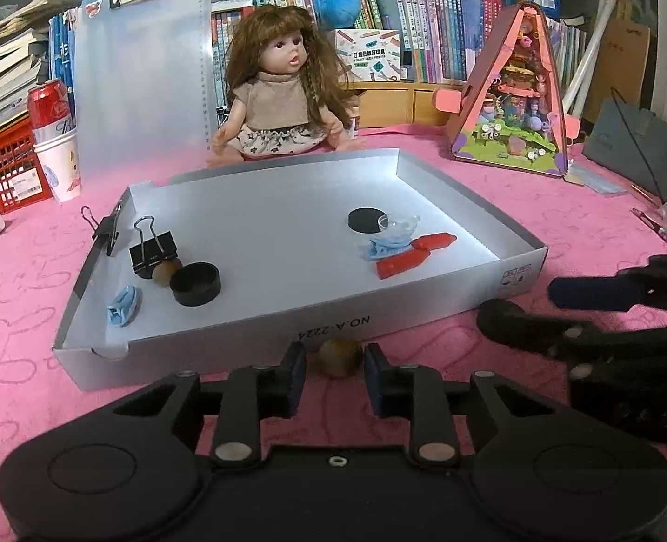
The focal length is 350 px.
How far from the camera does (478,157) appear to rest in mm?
440

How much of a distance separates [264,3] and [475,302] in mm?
562

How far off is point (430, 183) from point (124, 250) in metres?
0.292

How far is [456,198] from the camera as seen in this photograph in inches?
11.57

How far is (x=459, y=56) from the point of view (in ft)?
1.880

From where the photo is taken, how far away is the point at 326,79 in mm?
445

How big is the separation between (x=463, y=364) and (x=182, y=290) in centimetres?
17.4

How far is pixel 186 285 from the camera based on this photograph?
212 mm

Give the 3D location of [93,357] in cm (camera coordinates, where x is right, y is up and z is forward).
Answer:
(-11.7, -4.2, 13.6)

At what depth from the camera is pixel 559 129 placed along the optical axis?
38.5 cm

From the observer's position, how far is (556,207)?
1.117ft

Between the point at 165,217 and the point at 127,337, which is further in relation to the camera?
the point at 165,217

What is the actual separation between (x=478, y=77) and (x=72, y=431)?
0.539 meters

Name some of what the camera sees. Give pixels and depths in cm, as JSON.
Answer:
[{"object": "long-haired doll", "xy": [279, 99], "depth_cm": 43.9}, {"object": "round black cap", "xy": [195, 283], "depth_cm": 21.5}, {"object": "rough brown ball", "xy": [338, 356], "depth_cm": 16.3}, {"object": "black binder clip", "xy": [154, 251], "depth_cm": 21.5}]

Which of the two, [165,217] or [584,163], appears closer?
[165,217]

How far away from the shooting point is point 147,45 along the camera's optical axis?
0.372m

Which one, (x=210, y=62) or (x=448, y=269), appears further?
(x=210, y=62)

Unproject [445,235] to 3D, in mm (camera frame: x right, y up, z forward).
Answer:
(88, 28, 262)
